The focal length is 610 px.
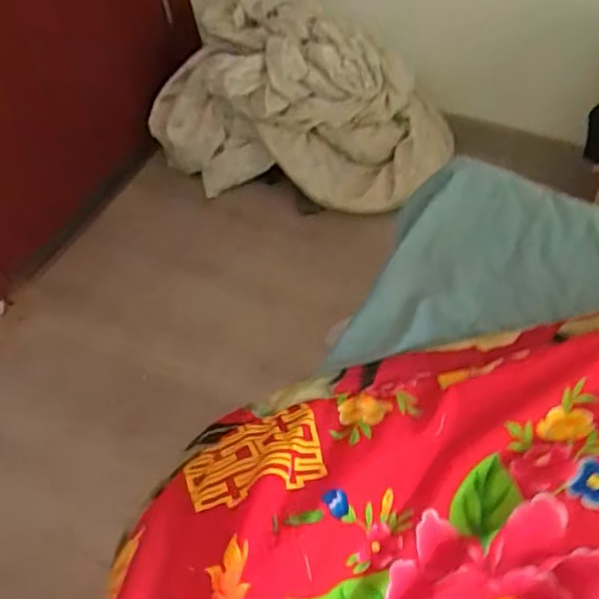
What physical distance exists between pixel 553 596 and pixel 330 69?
110.9cm

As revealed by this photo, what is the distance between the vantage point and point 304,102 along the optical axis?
1406mm

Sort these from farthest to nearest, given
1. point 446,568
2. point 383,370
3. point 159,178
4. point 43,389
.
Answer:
point 159,178
point 43,389
point 383,370
point 446,568

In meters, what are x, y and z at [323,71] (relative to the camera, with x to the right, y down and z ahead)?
(0.058, -0.464, 1.365)

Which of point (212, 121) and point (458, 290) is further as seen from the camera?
point (212, 121)

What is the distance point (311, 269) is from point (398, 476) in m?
0.858

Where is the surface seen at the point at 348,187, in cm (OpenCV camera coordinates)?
(12.2, -25.7, 149.8)

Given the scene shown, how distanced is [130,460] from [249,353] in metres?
0.330

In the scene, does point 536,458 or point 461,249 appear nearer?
point 536,458

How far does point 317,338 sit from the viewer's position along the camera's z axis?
1328mm

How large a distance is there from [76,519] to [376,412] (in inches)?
29.73

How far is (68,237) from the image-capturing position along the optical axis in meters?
1.553

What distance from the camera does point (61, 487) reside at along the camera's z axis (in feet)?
4.000

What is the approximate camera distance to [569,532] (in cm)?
58.2

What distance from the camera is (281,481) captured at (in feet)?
1.853

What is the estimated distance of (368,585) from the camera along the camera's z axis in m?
0.543

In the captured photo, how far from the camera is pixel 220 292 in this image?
1.425 meters

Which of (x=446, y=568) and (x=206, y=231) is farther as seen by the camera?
(x=206, y=231)

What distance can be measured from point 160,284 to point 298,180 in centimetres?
40.1

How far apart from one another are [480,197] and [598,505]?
0.489m

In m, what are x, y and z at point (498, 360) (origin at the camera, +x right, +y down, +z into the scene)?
(0.251, 0.076, 0.739)

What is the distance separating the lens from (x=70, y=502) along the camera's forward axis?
1188 millimetres

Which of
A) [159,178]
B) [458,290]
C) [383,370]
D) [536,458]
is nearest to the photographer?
[536,458]
